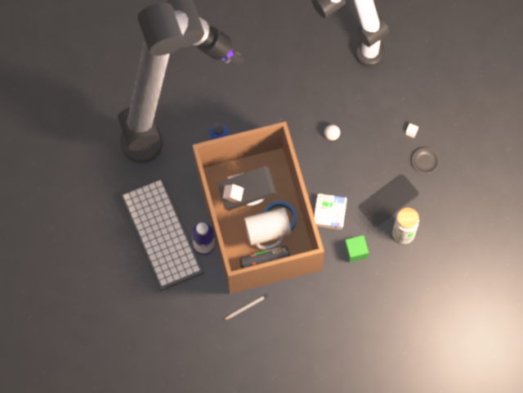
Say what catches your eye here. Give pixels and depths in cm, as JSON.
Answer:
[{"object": "box", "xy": [252, 186], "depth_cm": 435.0}, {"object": "jar", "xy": [405, 225], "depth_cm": 430.0}]

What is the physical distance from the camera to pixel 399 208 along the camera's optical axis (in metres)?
4.455

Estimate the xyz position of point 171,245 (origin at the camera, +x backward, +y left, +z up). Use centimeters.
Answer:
(-441.3, 24.7, -13.3)

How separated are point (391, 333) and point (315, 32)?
909 millimetres

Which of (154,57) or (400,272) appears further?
(400,272)

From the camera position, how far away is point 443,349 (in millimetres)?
4333

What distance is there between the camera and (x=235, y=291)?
4.373 meters

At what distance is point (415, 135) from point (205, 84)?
2.005 ft

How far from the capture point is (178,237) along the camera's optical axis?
4.423 meters

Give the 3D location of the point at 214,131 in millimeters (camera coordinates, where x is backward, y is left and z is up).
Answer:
(-4412, 128, 177)

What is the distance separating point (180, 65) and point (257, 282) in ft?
2.274

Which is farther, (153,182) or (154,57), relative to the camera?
(153,182)

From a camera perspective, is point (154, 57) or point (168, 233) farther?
point (168, 233)

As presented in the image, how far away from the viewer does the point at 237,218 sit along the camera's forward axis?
14.609 feet

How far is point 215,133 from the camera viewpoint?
4.426m

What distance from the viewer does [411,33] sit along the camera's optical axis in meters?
4.638

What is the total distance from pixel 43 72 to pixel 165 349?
0.884m

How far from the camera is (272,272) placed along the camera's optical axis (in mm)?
4298
